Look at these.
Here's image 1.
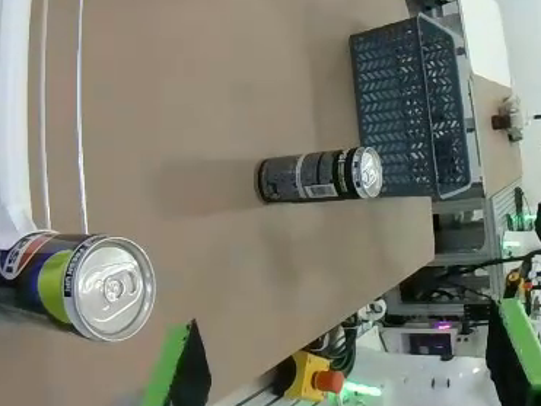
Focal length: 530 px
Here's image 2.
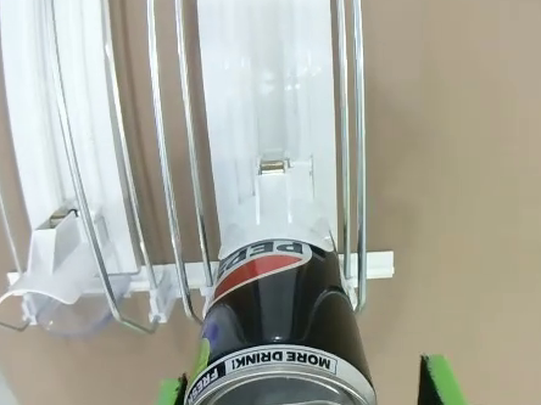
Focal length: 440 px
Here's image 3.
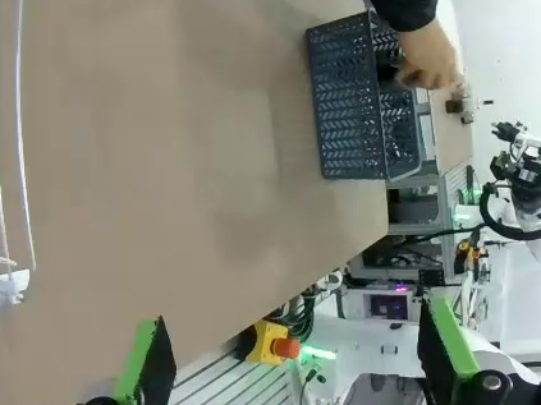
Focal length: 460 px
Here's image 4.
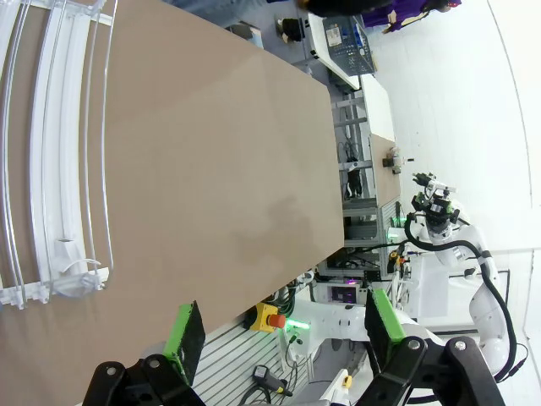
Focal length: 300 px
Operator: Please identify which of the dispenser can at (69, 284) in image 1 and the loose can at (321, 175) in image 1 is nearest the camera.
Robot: dispenser can
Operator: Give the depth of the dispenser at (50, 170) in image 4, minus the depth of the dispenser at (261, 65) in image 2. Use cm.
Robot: 7.2
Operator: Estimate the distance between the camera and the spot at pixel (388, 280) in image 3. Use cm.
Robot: 282.9
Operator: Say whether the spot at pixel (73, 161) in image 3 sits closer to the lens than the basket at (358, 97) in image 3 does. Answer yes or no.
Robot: Yes
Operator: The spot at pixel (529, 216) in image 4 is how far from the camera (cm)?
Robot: 310.6
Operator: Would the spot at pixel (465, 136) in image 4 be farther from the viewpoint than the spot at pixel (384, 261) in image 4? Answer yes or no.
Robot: Yes
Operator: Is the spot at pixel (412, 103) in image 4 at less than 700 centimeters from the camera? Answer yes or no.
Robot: Yes
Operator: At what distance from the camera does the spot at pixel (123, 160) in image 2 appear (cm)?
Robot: 23.4
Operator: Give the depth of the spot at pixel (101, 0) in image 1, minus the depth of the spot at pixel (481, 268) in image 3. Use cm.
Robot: -229.1
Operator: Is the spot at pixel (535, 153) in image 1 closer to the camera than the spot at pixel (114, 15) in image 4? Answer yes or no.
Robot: No
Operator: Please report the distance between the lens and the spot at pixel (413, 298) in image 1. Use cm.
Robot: 294.9
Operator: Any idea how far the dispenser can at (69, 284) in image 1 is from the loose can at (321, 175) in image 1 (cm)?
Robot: 34.7
